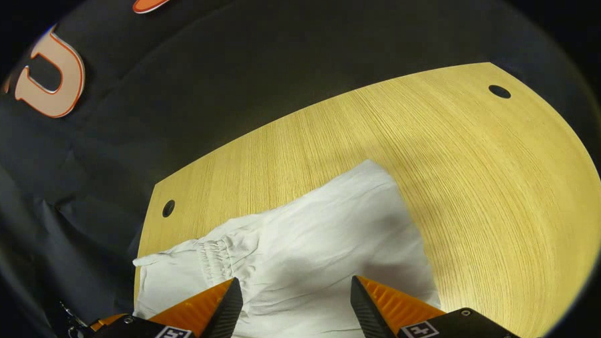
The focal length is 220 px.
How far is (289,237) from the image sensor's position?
0.27 meters

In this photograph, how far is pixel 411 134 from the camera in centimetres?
32.5

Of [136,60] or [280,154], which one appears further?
[280,154]

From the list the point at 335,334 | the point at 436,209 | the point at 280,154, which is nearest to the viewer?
the point at 335,334

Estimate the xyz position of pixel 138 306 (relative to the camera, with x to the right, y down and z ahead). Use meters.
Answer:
(-0.431, 0.399, 0.323)

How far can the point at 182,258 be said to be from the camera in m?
0.37

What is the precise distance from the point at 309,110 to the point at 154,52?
36.1cm

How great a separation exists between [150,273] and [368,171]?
0.57 m

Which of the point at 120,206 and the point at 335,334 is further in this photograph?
the point at 120,206

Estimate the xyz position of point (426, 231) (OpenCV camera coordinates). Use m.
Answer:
(0.162, 0.085, 0.225)

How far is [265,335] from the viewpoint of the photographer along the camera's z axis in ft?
0.63

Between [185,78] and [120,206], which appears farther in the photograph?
[120,206]

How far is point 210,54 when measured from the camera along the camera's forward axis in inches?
11.65

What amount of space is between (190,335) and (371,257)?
0.19 meters

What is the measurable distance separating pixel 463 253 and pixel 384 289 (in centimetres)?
16.6

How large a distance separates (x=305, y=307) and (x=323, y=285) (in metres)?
0.04

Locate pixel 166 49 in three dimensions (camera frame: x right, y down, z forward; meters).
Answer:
(-0.219, -0.240, 0.254)

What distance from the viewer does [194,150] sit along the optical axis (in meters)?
0.50

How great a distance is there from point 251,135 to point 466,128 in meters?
0.48

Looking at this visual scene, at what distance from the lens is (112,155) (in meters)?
0.39

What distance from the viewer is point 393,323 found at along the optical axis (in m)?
0.07

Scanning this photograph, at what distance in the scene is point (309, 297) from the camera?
0.20 meters

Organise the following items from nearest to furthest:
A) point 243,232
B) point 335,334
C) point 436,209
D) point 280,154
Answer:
point 335,334 → point 436,209 → point 243,232 → point 280,154
